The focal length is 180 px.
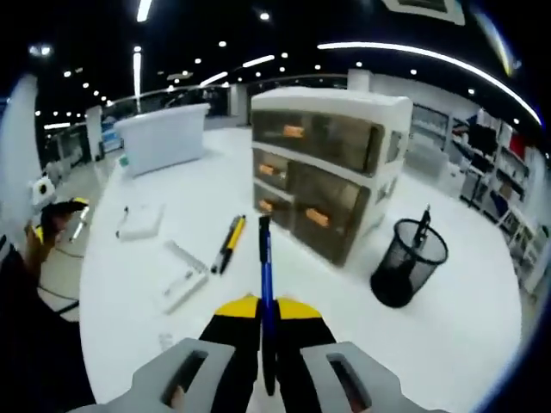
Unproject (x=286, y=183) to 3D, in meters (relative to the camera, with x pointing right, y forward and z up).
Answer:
(0.024, 0.284, 0.047)

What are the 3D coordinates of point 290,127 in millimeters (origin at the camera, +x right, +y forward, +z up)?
(26, 229, 117)

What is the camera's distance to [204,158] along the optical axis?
0.74 metres

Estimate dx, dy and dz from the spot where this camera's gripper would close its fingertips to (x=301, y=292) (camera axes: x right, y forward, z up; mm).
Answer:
(29, 97, -51)

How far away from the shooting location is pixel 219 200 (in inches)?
16.84

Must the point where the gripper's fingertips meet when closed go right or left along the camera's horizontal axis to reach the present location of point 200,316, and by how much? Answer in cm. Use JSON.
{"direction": "left", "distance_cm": 9.9}

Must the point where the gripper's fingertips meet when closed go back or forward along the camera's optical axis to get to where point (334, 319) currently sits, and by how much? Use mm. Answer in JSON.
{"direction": "forward", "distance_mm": 59}

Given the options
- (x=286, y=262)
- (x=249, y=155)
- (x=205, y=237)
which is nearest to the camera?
(x=286, y=262)

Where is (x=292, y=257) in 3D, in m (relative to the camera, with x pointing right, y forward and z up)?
(0.033, 0.279, -0.069)

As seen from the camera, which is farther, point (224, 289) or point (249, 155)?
point (249, 155)

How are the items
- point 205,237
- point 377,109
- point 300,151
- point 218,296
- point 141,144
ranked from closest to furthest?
point 377,109
point 218,296
point 300,151
point 205,237
point 141,144

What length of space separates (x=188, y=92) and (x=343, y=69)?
5064 mm

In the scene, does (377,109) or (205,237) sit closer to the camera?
(377,109)

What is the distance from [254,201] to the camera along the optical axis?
37.9cm

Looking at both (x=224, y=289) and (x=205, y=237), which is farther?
(x=205, y=237)

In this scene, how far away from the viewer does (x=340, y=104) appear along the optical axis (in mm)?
163

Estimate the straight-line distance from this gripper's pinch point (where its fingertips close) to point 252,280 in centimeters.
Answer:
12.5

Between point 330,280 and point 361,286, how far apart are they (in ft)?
0.16

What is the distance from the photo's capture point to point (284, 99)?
0.22 meters

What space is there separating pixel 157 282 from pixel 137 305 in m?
0.05

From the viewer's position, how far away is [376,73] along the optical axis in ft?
10.55

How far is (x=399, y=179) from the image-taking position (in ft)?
2.06

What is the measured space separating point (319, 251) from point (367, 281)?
9.0cm

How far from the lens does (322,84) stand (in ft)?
13.63

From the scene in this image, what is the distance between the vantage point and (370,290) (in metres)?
0.22

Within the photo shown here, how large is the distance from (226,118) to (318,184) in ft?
22.16

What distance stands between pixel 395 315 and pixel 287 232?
229 mm
